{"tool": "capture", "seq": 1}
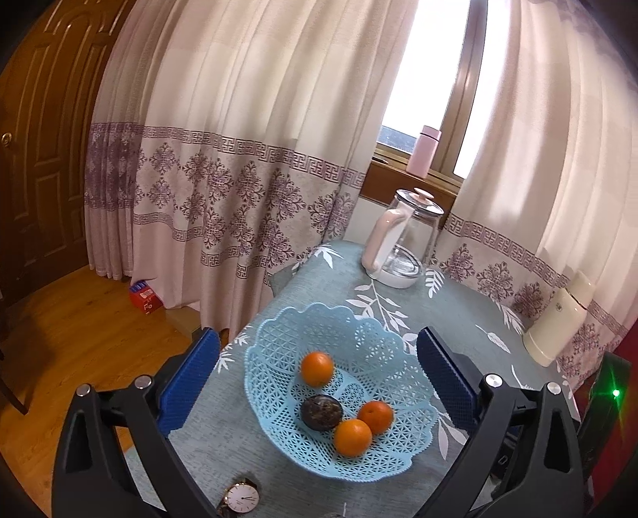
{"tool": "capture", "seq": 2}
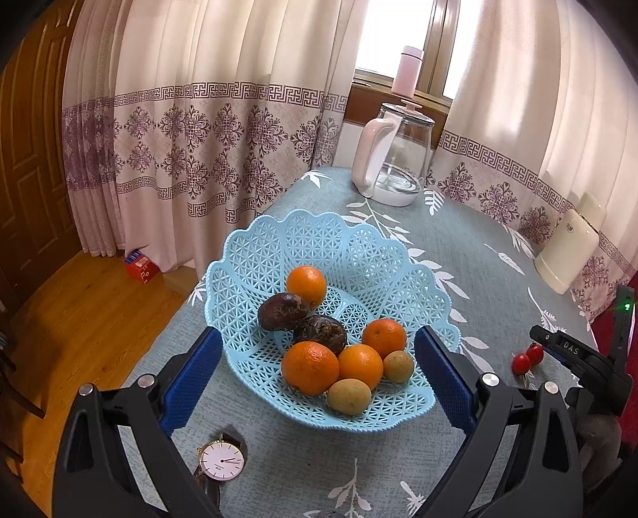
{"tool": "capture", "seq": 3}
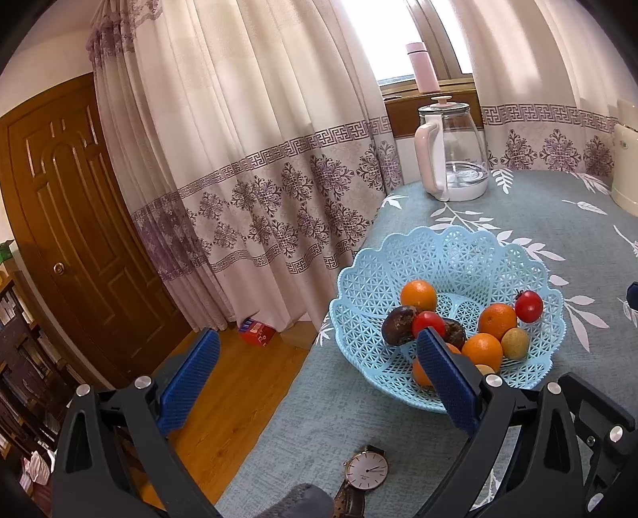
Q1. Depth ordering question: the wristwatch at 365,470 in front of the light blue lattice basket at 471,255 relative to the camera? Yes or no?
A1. Yes

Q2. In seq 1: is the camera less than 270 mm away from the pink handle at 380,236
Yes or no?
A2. No

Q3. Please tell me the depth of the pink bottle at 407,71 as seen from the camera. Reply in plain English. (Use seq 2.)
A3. The pink bottle at 407,71 appears at a camera distance of 492 mm.

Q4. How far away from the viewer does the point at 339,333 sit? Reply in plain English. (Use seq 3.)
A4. The camera is separated from the point at 339,333 by 181 mm.

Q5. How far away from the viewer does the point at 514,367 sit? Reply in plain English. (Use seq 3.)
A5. The camera is separated from the point at 514,367 by 137 mm.

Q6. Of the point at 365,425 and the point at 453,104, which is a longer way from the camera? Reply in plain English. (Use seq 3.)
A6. Of the pair the point at 365,425 and the point at 453,104, the one farther out is the point at 453,104.

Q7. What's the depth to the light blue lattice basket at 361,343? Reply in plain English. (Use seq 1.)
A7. The z-distance from the camera to the light blue lattice basket at 361,343 is 310 mm.

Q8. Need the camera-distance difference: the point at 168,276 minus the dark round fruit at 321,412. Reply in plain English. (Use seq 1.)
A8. With the dark round fruit at 321,412 set to zero depth, the point at 168,276 sits at 828 mm.

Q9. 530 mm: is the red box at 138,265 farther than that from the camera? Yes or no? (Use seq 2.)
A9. Yes

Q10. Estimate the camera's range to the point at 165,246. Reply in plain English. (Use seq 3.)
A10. By my estimate, the point at 165,246 is 1160 mm from the camera.

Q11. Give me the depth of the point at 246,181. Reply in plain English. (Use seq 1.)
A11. The distance from the camera to the point at 246,181 comes out to 721 mm.

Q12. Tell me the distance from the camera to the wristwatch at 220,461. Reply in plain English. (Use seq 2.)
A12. The camera sees the wristwatch at 220,461 at a depth of 109 mm.

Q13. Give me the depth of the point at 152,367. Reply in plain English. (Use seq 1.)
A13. Relative to the camera, the point at 152,367 sits at a depth of 805 mm.

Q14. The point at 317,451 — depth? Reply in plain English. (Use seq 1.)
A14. The depth of the point at 317,451 is 180 mm.

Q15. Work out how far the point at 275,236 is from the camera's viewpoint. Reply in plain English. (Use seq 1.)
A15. The point at 275,236 is at a depth of 772 mm.

